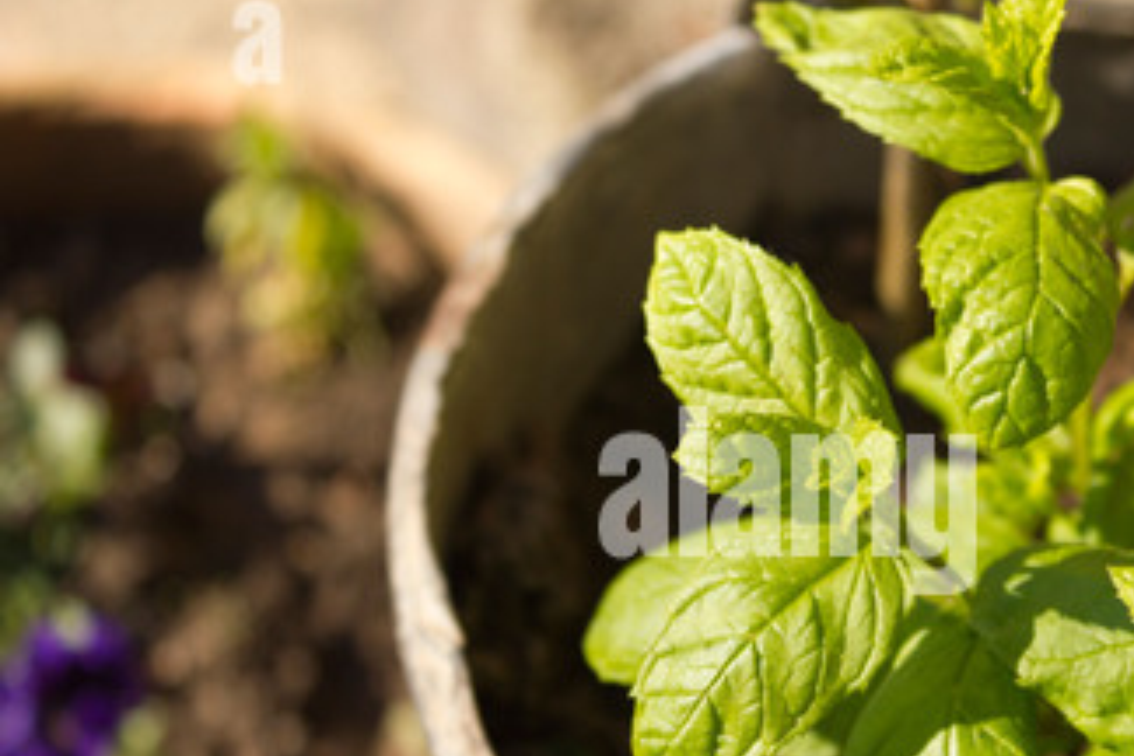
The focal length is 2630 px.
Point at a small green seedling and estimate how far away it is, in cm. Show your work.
Position in the image: (292, 250)
Endpoints: (243, 120), (330, 351)
Size in the image = √((330 − 243)² + (351 − 120)²) = 247 px
True size ≈ 6.3 cm
Depth = focal length × true size / size in the image = 2630 × 6.3 / 247 = 67.1 cm
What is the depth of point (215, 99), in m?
0.691
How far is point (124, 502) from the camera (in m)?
0.667
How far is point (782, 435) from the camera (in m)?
0.377
